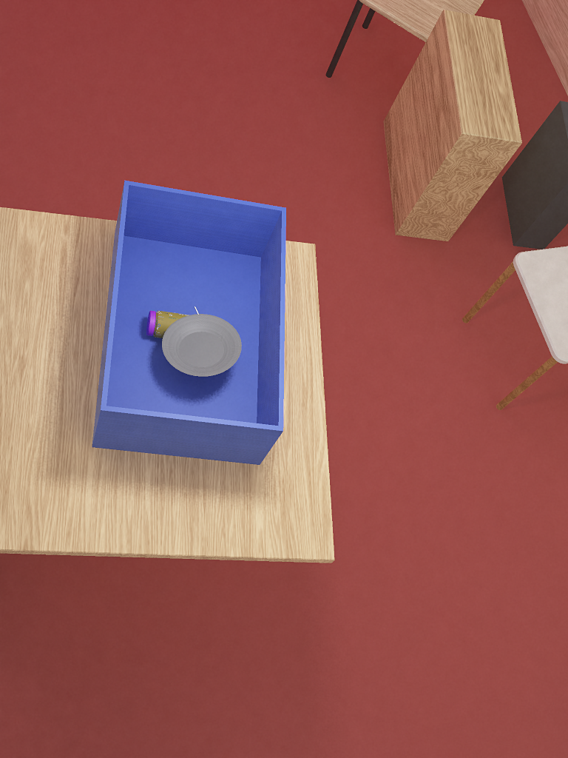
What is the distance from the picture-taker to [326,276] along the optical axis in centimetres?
369.4

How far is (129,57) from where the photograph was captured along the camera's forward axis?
3898mm

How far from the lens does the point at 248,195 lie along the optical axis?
12.341ft

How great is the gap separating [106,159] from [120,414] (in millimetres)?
1895

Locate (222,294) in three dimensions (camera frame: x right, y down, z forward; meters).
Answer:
(-0.160, -0.217, 2.466)

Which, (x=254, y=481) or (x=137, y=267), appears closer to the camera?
(x=254, y=481)

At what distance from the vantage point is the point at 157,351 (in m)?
2.349

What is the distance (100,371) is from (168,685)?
114.0 centimetres

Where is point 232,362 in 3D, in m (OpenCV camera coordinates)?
(-0.122, -0.039, 2.259)

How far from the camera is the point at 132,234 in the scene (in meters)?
2.457

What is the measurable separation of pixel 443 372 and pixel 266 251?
53.98 inches

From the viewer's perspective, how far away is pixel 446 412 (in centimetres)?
357.4

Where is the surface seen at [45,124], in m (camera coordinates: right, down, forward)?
(-0.914, -0.974, 3.650)

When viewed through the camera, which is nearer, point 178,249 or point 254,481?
point 254,481

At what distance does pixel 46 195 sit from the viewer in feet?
11.547

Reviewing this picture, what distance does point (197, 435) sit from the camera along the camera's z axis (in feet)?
7.000

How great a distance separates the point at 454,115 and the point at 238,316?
1.409 m

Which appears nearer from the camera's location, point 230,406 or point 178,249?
point 230,406

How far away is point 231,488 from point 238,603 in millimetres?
934

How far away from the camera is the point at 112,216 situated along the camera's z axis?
3554mm

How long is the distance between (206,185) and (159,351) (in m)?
1.540
